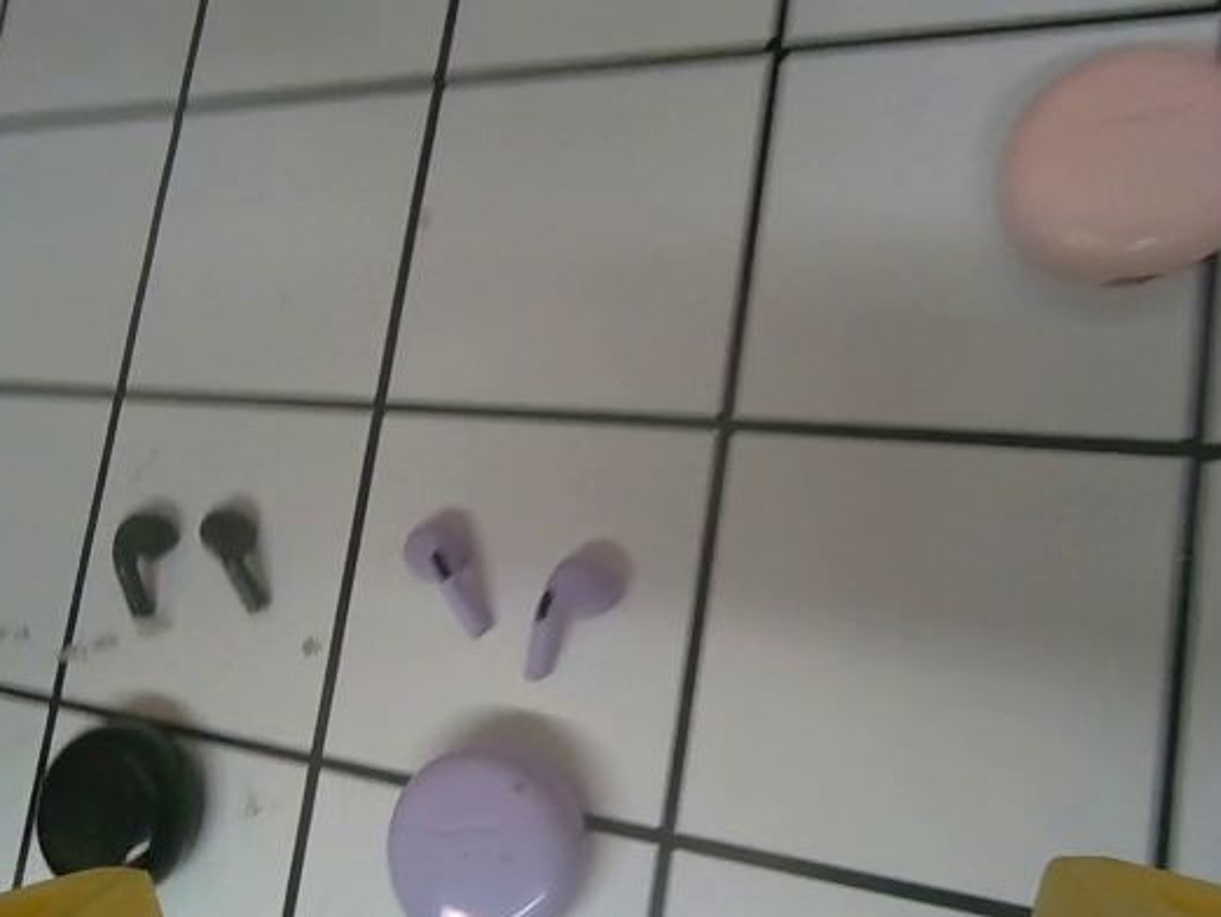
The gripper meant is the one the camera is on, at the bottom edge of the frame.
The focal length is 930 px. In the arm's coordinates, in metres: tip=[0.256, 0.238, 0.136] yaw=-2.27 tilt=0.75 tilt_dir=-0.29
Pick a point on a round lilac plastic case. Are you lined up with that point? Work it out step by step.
Round lilac plastic case: pixel (490, 824)
Spot straight below the gripper: (789, 832)
Error right in the picture ≈ -0.065 m
Error up in the picture ≈ 0.003 m
Picture right, in the arm's axes = (cos(yaw), sin(yaw)) = (cos(-2.27), sin(-2.27)) = (-0.644, -0.765)
Picture up, in the arm's axes = (-sin(yaw), cos(yaw)) = (0.765, -0.644)
Move = error right × picture right + error up × picture up = -0.065 × (-0.644, -0.765) + 0.003 × (0.765, -0.644) = (0.044, 0.048) m
Goal = tip + move = (0.256, 0.238) + (0.044, 0.048) = (0.300, 0.286) m
Distance to move = √(0.044² + 0.048²) = 0.065 m
Lined up (within 0.02 m)? 0.065 ≥ 0.02, so no
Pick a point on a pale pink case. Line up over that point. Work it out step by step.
Pale pink case: pixel (1140, 162)
Spot straight below the gripper: (789, 832)
Error right in the picture ≈ 0.082 m
Error up in the picture ≈ 0.131 m
Picture right, in the arm's axes = (cos(yaw), sin(yaw)) = (cos(-2.27), sin(-2.27)) = (-0.644, -0.765)
Picture up, in the arm's axes = (-sin(yaw), cos(yaw)) = (0.765, -0.644)
Move = error right × picture right + error up × picture up = 0.082 × (-0.644, -0.765) + 0.131 × (0.765, -0.644) = (0.047, -0.147) m
Goal = tip + move = (0.256, 0.238) + (0.047, -0.147) = (0.303, 0.091) m
Distance to move = √(0.047² + (-0.147)²) = 0.154 m
Lined up to begin with (within 0.02 m)? 0.154 ≥ 0.02, so no
